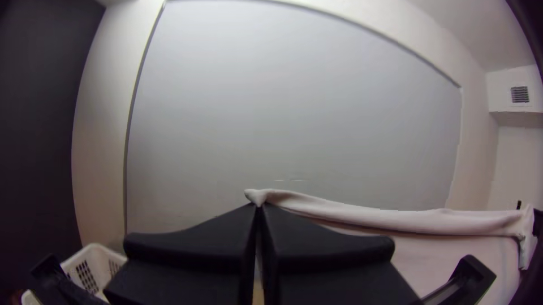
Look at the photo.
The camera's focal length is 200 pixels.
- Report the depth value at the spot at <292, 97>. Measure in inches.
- 29.7 in
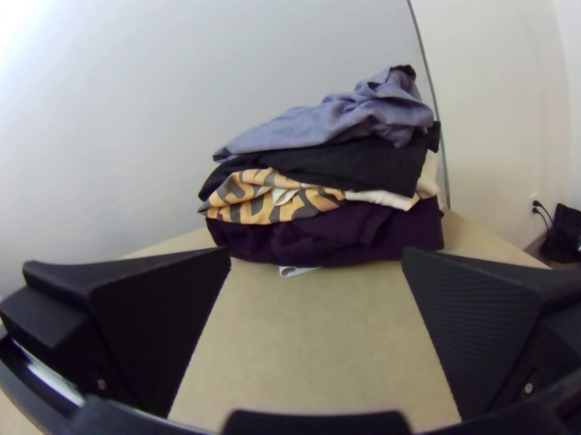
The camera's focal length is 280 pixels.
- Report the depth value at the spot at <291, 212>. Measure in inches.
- 12.9 in
